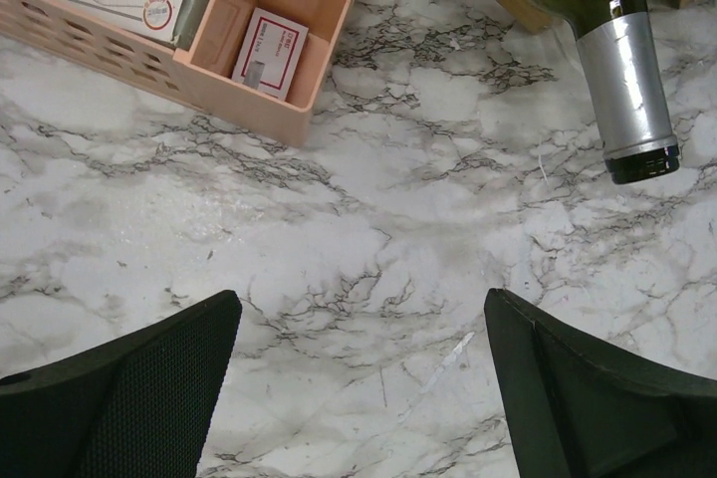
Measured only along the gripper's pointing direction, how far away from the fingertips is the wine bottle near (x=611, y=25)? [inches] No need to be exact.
Approx. 4 inches.

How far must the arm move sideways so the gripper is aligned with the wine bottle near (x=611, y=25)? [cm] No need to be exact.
10 centimetres to the right.

